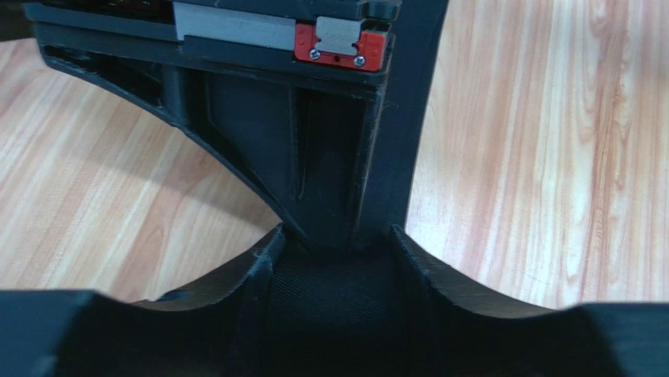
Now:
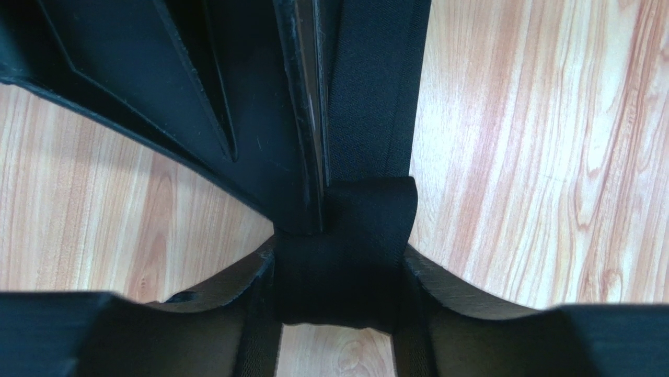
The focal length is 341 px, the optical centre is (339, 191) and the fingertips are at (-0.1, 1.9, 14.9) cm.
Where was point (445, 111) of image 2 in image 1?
[441, 205]
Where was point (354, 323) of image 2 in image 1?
out of view
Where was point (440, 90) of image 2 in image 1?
[438, 186]
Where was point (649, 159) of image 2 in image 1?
[618, 272]
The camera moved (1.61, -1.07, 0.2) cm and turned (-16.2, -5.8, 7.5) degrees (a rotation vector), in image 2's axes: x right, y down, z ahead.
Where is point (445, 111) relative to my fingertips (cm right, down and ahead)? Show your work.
Same point in image 1: (441, 205)
Lens distortion: small
With the camera's turn undone = (441, 205) rotated by (16.2, 5.8, -7.5) degrees = (479, 89)
Shift in x = 479 - 445 = 34 px
Pixels from centre = 479 - 339 = 140 px
Depth = (focal length * move right - pixels from centre * move ahead) / shift = (341 * 1.61 - 140 * 0.2) / 34 = (549.01 - 28) / 34 = 521.01 / 34 = 15.3 cm
Right of the camera = (x - centre x) * depth / focal length = (445 - 339) * 15.3 / 341 = 4.8 cm
Down from the camera = (y - centre y) * depth / focal length = (111 - 191) * 15.3 / 341 = -3.6 cm
Offset = (right, down, depth) - fingertips = (4.8, -3.6, 15.3) - (-0.1, 1.9, 14.9) = (4.9, -5.5, 0.4) cm
Would closing now pinch that exact spot? no
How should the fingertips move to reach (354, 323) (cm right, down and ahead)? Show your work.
Same point in image 1: out of view, so can't triangulate
Estimated depth ~ 13.4 cm
Right of the camera = (x - centre x) * depth / focal length = (354 - 339) * 13.4 / 341 = 0.6 cm
Down from the camera = (y - centre y) * depth / focal length = (323 - 191) * 13.4 / 341 = 5.2 cm
Offset = (right, down, depth) - fingertips = (0.6, 5.2, 13.4) - (-0.1, 1.9, 14.9) = (0.7, 3.3, -1.5) cm
Would closing now pinch that exact spot? maybe
